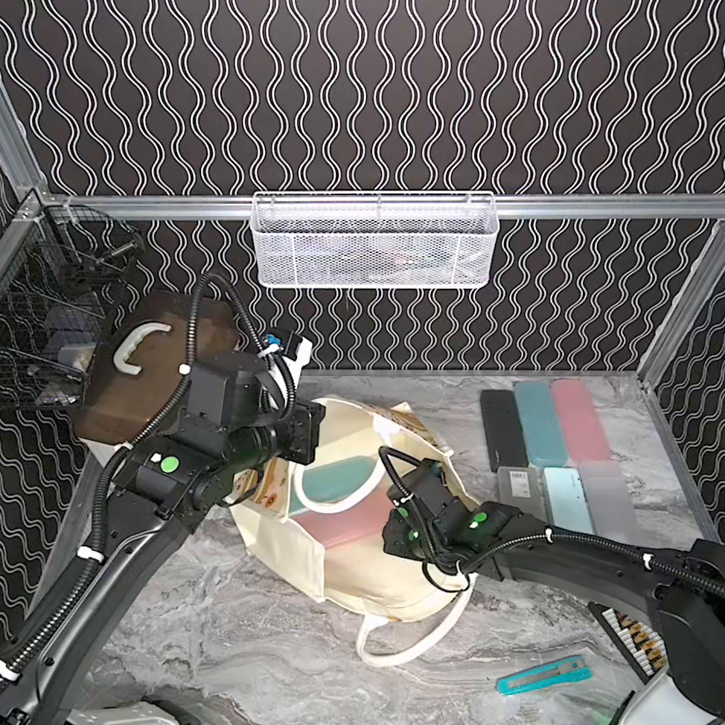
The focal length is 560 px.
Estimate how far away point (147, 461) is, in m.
0.485
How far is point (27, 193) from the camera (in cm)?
89.9
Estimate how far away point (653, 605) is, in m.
0.472
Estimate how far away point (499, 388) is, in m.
1.212
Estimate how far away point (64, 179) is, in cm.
93.1
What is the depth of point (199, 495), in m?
0.481
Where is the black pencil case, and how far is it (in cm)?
(505, 436), 111.9 cm
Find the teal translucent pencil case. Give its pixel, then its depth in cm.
(546, 445), 109.0 cm
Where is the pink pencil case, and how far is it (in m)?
(586, 439), 1.120 m
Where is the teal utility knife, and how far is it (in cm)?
(554, 672), 83.4 cm
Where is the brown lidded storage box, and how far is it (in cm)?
(152, 342), 101.1 cm
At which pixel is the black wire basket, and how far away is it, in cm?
(39, 326), 94.5 cm
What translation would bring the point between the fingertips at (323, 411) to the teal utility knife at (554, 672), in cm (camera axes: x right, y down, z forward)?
34.1, 38.7, 11.6
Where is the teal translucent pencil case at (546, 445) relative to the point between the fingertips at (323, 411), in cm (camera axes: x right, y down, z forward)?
41.7, 5.2, 37.1
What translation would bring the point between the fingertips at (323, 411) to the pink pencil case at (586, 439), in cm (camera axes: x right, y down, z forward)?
50.8, 4.1, 40.2
